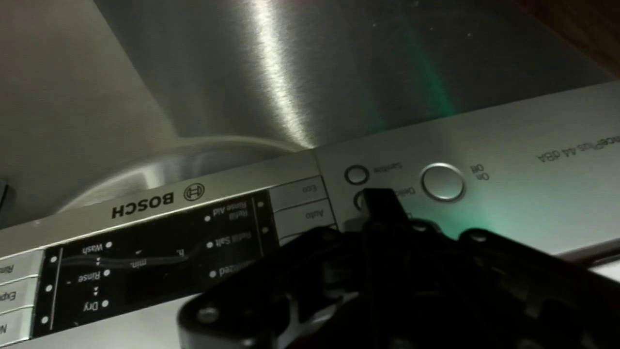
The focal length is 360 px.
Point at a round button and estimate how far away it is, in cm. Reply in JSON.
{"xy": [442, 183], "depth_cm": 18.4}
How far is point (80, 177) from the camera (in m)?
0.240
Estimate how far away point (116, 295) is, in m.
0.169
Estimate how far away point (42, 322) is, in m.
0.166
